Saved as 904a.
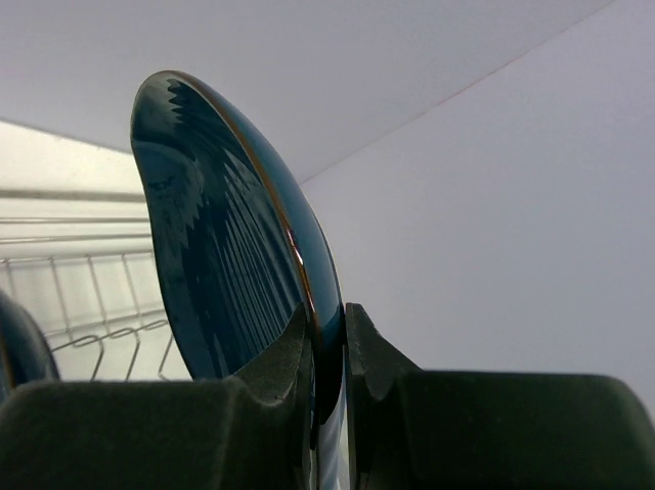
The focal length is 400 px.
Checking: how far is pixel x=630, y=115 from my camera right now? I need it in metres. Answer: 0.402 m
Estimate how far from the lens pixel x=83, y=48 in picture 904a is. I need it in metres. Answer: 0.311 m
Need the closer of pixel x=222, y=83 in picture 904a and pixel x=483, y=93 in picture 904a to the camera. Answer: pixel x=222, y=83 in picture 904a
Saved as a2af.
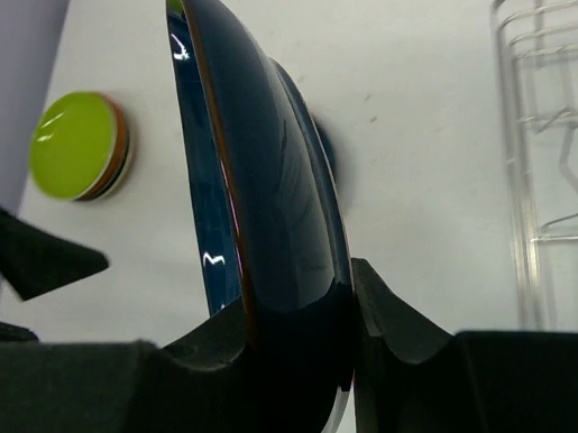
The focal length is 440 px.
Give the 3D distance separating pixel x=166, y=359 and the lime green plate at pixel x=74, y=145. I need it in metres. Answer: 0.648 m
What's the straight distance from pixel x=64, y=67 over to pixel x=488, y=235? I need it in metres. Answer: 0.687 m
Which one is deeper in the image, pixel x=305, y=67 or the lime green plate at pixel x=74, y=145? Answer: the lime green plate at pixel x=74, y=145
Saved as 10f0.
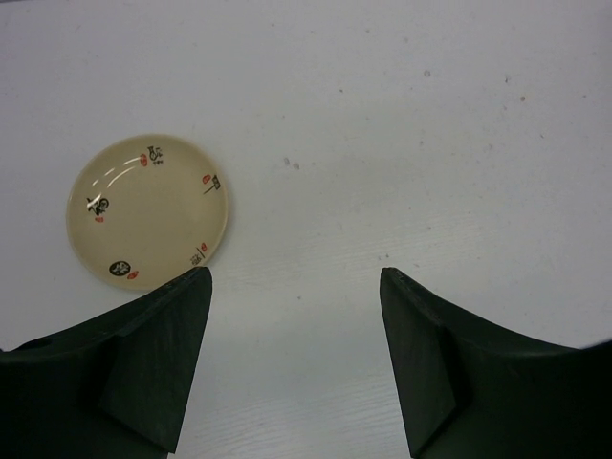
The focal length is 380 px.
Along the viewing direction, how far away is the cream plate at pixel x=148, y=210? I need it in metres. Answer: 0.360 m
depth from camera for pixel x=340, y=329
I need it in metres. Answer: 0.349 m
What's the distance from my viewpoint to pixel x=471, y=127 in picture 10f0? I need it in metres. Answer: 0.392 m
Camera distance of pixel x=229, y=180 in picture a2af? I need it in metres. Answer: 0.086 m
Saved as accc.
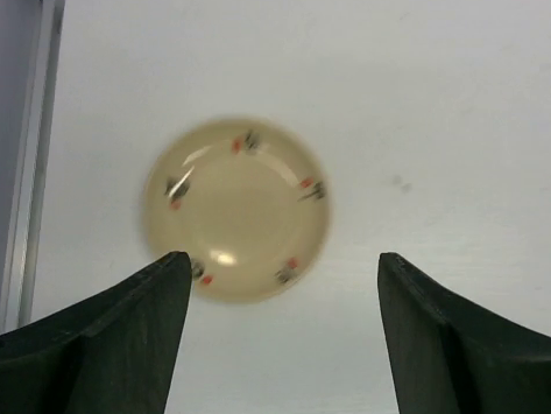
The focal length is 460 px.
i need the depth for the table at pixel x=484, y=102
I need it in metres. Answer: 0.419 m
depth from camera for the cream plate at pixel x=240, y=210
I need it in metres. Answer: 0.381 m
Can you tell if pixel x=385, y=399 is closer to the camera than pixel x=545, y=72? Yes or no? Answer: yes
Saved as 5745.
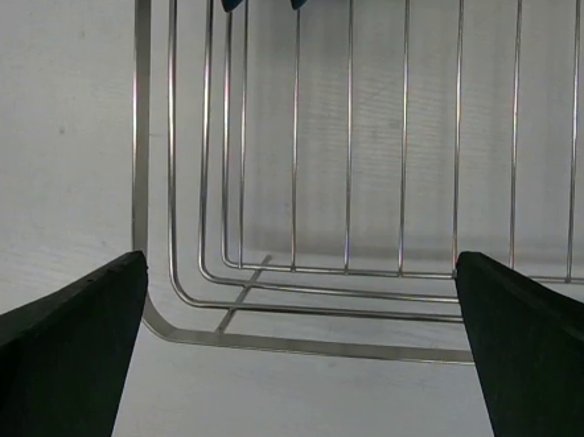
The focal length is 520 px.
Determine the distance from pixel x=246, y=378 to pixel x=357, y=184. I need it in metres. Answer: 0.138 m
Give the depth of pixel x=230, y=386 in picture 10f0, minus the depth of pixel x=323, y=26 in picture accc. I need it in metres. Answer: -0.089 m
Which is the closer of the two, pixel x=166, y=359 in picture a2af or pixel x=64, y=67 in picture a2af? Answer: pixel x=166, y=359 in picture a2af
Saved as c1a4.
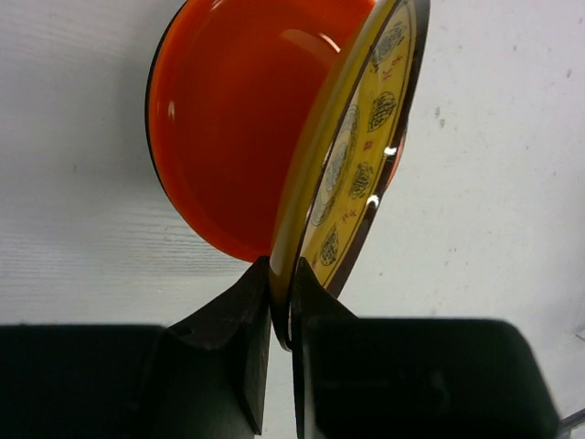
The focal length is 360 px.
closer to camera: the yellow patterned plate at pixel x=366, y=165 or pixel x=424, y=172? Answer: the yellow patterned plate at pixel x=366, y=165
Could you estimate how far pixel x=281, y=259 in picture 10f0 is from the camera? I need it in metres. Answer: 0.360 m
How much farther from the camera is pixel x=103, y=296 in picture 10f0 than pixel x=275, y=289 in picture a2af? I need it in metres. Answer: 0.259 m
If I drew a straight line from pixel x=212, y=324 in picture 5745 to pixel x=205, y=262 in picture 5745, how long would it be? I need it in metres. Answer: 0.039 m
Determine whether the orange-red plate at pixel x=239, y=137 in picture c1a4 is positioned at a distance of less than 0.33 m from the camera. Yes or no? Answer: yes
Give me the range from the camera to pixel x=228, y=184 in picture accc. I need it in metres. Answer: 0.385 m
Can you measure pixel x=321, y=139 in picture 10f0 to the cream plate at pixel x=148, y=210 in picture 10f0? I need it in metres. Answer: 0.186 m
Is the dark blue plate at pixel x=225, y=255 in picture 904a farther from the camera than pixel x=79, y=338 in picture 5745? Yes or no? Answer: yes
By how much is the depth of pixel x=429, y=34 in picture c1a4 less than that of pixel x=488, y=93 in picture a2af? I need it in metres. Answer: 0.170 m
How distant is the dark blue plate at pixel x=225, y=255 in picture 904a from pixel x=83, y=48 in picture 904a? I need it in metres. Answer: 0.252 m
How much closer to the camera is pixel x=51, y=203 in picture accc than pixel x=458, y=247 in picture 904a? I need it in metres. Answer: 0.111 m
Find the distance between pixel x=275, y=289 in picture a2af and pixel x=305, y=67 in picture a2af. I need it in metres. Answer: 0.471 m
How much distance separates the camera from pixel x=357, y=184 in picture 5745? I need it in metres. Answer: 0.308 m
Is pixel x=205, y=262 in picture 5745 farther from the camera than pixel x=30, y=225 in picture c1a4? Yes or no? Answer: yes
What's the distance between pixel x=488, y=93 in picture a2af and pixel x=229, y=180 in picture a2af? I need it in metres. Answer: 0.407 m
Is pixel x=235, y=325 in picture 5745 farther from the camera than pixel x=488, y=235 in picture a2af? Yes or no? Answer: no
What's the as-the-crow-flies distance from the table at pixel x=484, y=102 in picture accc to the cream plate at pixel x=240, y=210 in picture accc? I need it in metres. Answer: 0.250 m
